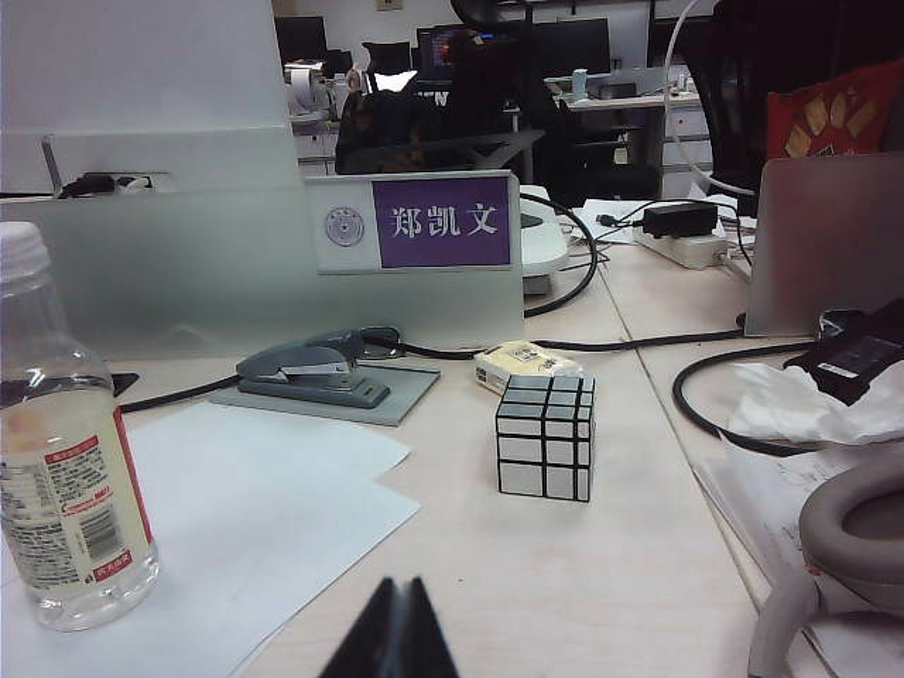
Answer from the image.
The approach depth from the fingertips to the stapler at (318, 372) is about 0.373 metres.
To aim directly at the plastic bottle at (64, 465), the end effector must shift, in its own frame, down.
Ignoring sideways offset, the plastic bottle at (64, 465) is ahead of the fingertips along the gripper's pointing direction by 0.162 metres.
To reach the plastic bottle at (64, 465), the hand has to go left.
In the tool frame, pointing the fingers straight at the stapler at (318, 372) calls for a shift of 0.116 metres to the left and 0.221 metres down.
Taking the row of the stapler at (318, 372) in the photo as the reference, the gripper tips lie below it.
